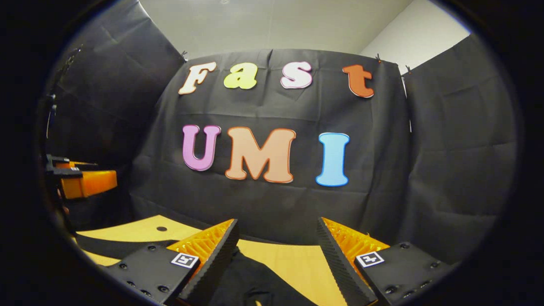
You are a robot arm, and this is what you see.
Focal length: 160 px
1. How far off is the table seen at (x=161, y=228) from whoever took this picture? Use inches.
24.2
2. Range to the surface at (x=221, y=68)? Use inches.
41.7
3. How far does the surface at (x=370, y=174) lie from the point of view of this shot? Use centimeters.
73.6
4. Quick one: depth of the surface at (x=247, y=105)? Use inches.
37.3
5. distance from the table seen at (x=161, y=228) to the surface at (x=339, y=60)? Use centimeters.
161.1
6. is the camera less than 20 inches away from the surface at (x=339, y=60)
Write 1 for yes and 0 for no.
0
